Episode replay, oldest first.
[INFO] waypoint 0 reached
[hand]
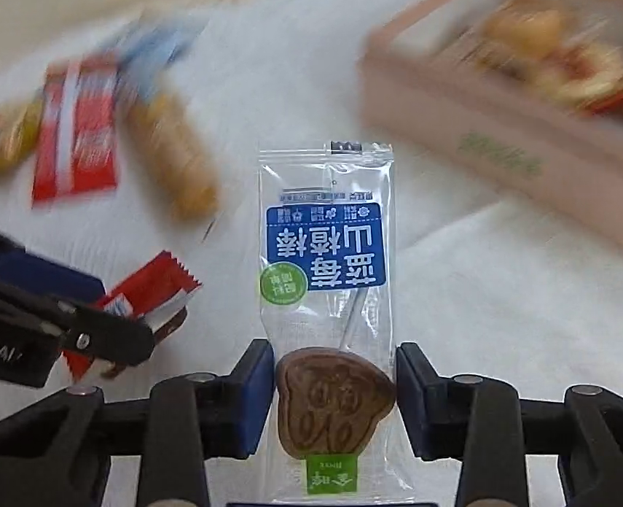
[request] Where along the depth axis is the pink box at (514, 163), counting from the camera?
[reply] Approximately 11.6 in.
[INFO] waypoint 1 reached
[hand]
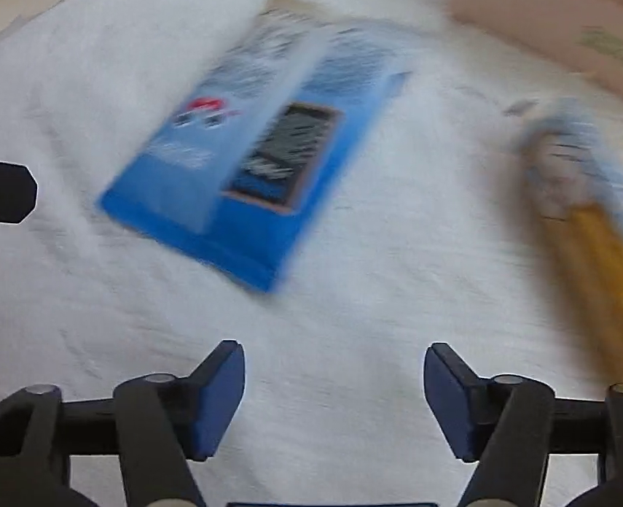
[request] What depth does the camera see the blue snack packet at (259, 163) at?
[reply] Somewhere near 9.0 in.
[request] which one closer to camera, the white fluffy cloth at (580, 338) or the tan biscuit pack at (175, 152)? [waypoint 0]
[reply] It looks like the white fluffy cloth is nearer.
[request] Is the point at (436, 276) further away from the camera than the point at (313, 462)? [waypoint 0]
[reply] Yes
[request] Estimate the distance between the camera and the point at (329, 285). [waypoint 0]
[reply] The camera is 5.3 in from the point at (329, 285).
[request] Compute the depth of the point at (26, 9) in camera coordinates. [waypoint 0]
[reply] It's about 20.3 in away.
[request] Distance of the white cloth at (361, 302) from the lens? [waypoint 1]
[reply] Maybe 7.8 in.
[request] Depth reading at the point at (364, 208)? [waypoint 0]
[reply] Estimated at 5.5 in.
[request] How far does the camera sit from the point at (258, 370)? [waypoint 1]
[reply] I'd estimate 7.4 in.
